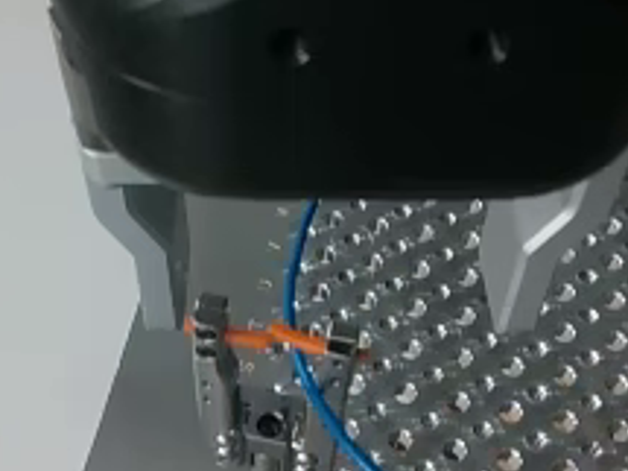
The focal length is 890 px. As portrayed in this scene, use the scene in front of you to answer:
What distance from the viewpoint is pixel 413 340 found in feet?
1.175

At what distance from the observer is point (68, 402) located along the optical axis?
338 mm

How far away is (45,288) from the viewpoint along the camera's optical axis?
37.2cm

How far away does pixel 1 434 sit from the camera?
32.8cm

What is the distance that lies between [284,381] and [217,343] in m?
0.179

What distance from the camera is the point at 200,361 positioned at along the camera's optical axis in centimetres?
17.5

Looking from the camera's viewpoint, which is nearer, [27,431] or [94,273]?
[27,431]

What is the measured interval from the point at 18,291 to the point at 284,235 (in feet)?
0.380

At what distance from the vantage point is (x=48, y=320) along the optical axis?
36.2 cm

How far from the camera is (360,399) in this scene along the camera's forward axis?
34.0cm

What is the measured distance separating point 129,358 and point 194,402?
0.107 feet

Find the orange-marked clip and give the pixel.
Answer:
(276, 334)

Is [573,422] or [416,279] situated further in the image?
[416,279]

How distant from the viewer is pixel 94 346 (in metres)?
0.354

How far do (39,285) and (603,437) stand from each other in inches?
9.23

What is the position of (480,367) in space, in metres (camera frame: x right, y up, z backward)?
(0.066, -0.052, -0.352)

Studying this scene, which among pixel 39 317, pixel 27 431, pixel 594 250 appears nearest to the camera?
pixel 27 431

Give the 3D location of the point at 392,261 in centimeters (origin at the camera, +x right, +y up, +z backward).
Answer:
(3.4, -1.1, -38.1)
